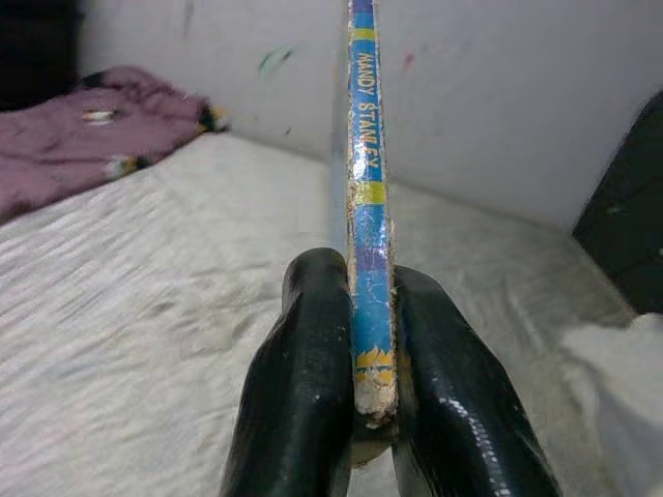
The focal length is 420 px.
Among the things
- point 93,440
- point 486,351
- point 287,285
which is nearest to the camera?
point 486,351

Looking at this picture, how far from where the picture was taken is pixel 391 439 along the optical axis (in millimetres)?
71

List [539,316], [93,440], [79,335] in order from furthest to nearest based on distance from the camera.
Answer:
[539,316] → [79,335] → [93,440]

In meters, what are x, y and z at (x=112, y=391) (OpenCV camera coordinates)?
(-0.267, 0.175, 0.504)

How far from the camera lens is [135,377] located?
530 mm

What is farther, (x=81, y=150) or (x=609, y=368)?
(x=81, y=150)

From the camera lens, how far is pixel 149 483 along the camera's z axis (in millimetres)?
425

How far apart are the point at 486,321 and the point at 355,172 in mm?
811

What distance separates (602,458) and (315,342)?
69.8cm

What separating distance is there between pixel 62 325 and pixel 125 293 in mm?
101

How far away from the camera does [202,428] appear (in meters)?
0.490

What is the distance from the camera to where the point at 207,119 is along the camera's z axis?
4.589ft

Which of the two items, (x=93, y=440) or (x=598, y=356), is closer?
(x=93, y=440)

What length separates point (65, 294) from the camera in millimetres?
625

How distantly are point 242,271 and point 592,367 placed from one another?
1.968ft

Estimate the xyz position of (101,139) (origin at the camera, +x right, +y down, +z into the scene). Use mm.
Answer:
(-601, -277, 1082)

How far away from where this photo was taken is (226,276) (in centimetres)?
75.5

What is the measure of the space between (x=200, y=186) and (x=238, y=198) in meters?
0.101

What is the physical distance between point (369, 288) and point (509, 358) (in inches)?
30.02

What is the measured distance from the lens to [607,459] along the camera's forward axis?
22.38 inches

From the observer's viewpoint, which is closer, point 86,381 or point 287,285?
point 287,285

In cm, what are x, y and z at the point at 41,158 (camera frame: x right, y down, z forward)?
(-64.0, -19.2, 92.0)

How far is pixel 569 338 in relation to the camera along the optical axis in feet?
2.368
